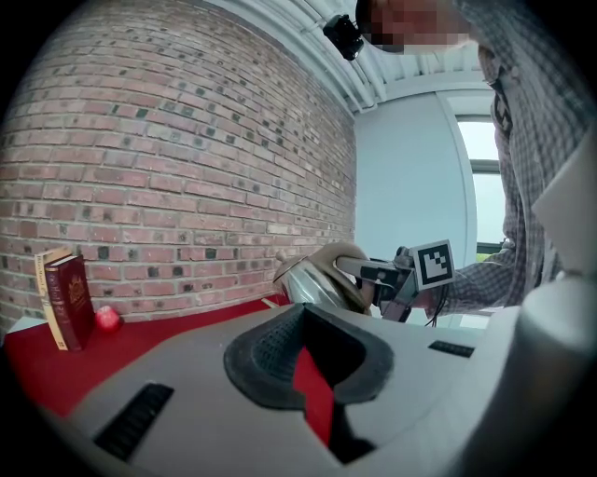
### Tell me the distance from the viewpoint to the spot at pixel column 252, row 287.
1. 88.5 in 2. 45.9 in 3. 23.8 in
3.

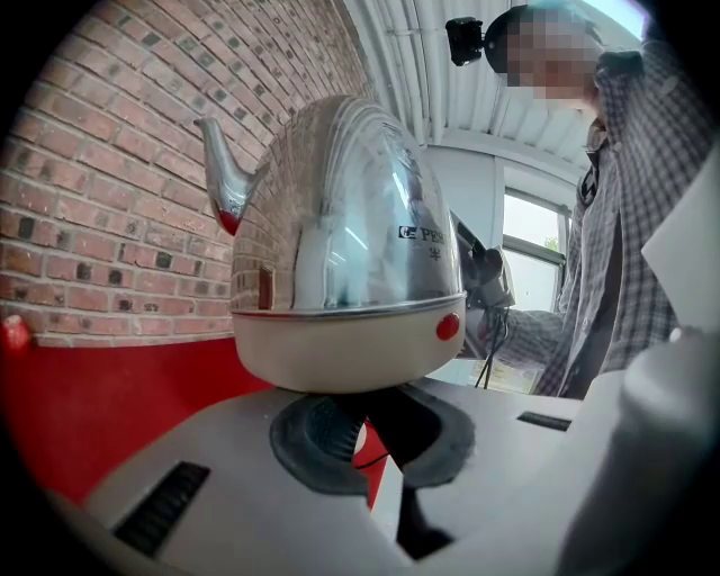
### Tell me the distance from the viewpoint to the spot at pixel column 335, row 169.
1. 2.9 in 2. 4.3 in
1.

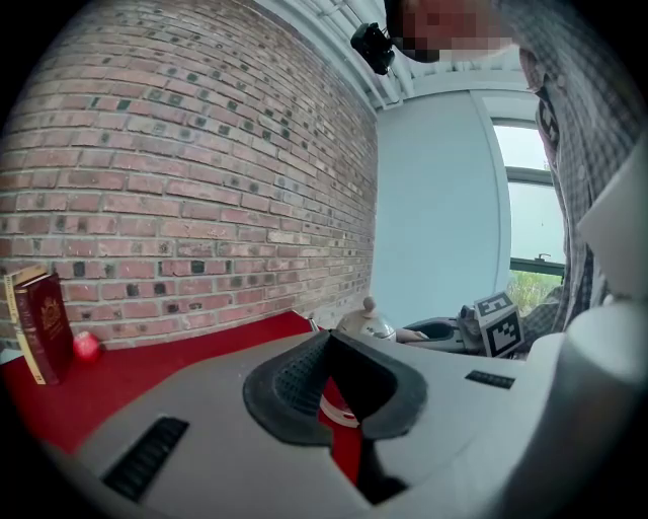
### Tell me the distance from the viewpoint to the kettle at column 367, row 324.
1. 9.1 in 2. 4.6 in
1.

